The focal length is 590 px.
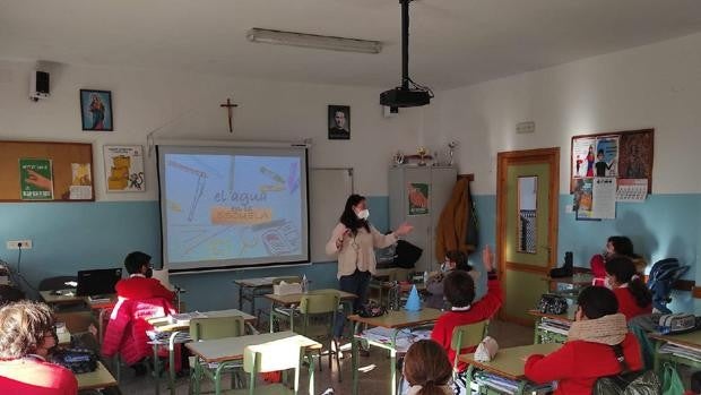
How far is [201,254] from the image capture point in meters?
6.77

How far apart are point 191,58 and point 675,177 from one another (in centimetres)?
471

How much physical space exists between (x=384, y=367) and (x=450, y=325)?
1.99 m

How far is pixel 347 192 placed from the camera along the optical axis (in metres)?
7.77

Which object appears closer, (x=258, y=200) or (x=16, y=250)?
(x=16, y=250)

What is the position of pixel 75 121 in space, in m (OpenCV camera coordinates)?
(-2.86, -0.79, 6.16)

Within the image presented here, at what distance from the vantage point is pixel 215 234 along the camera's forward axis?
22.5 feet

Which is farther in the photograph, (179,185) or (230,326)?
(179,185)

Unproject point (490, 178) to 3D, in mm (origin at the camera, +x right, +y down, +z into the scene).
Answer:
(1741, -240, 7391)

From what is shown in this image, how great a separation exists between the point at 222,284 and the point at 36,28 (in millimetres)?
3355

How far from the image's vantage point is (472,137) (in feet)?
25.0

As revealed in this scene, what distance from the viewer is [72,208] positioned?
616 cm

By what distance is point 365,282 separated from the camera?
232 inches

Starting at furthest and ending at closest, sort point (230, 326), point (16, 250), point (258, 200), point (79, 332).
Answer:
point (258, 200), point (16, 250), point (79, 332), point (230, 326)

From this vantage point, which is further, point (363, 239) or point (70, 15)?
point (363, 239)

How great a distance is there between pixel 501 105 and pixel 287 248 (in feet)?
10.3

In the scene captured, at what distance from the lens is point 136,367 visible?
5129mm

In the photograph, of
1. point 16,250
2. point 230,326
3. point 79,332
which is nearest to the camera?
point 230,326

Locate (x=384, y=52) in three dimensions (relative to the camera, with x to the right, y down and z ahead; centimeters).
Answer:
(34, -142, 580)

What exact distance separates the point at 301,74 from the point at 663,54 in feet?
12.2

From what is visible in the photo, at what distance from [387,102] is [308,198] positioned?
310 cm

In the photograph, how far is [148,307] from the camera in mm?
4664

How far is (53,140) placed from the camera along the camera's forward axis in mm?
6055
